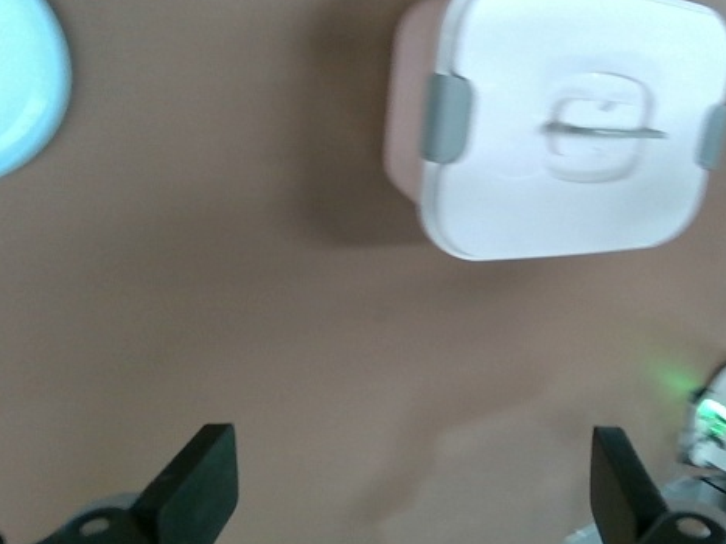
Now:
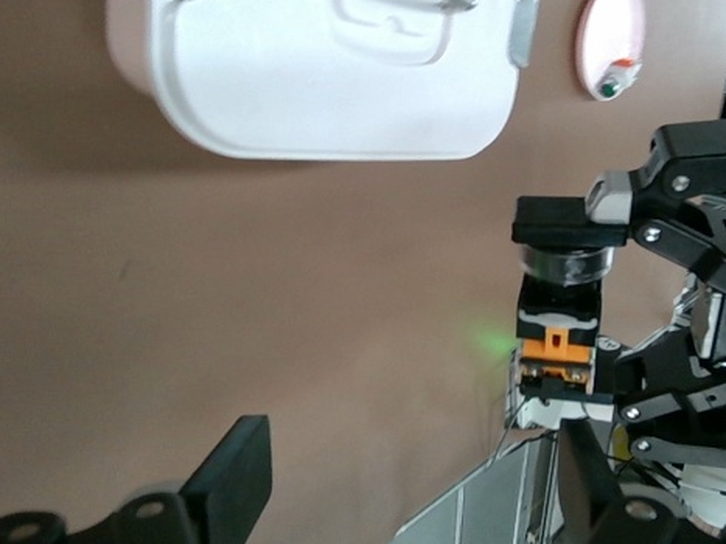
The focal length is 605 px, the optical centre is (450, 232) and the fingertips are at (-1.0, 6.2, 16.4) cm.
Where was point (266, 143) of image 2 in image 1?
[494, 251]
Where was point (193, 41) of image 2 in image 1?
[452, 190]
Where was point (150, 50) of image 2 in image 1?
[420, 192]
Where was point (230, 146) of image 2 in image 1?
[469, 255]
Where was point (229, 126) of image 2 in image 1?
[470, 242]
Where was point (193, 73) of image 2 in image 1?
[450, 211]
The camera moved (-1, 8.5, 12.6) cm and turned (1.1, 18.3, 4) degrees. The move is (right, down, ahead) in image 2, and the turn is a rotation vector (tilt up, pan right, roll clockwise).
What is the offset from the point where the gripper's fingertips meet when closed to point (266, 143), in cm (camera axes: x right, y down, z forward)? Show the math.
Match in image 1: (494, 251)
Lens distortion: small
Corrected for the turn = (494, 251) rotated by (-1.1, -18.3, -4) degrees = (299, 267)
Parallax in y = 267 - 143 = 124 px
Pixels from centre = 267 - 232 = 35 px
Depth = (focal length * move down - pixels from centre * move ahead) / parallax = (605 * 8.5 - 35 * 12.6) / 124 = (5142.5 - 441) / 124 = 4701.5 / 124 = 37.9 cm
Right of the camera = (x - centre x) * depth / focal length = (266 - 450) * 37.9 / 605 = -11.5 cm
Down from the camera = (y - centre y) * depth / focal length = (143 - 232) * 37.9 / 605 = -5.6 cm
From the fingertips = (right, down, depth) - fingertips = (-11.5, -5.6, 37.9) - (-1.0, 6.2, 16.4) = (-10.5, -11.8, 21.5) cm
Would closing now pinch that exact spot? no
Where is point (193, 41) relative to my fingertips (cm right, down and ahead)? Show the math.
Match in image 1: (452, 190)
Lens distortion: small
Corrected for the turn = (452, 190) rotated by (-1.1, -18.3, -4) degrees = (250, 207)
Parallax in y = 207 - 41 = 166 px
Pixels from centre = 207 - 232 = -25 px
Depth = (focal length * move down - pixels from centre * move ahead) / parallax = (605 * 8.5 - (-25) * 12.6) / 166 = (5142.5 - (-315)) / 166 = 5457.5 / 166 = 32.9 cm
Right of the camera ~ -14.1 cm
Down from the camera ~ -10.5 cm
From the fingertips = (right, down, depth) - fingertips = (-14.1, -10.5, 32.9) - (-1.0, 6.2, 16.4) = (-13.1, -16.7, 16.5) cm
Would closing now pinch that exact spot? no
